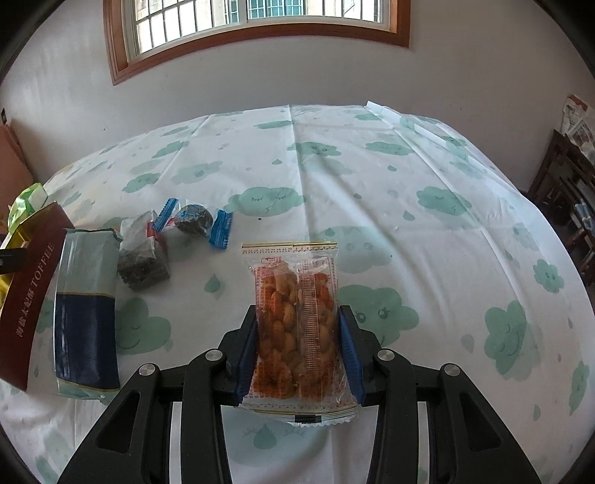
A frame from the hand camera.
[INFO] proximity winner the cloud-print tablecloth at (372, 179) vs the dark snack pack at (143, 257): dark snack pack
[INFO] distance between the dark snack pack at (143, 257) and the cloud-print tablecloth at (372, 179) (mm): 219
[INFO] depth reading for point (410, 216) (mm): 184
[INFO] sensor-to-point (336, 113) distance (mm): 382
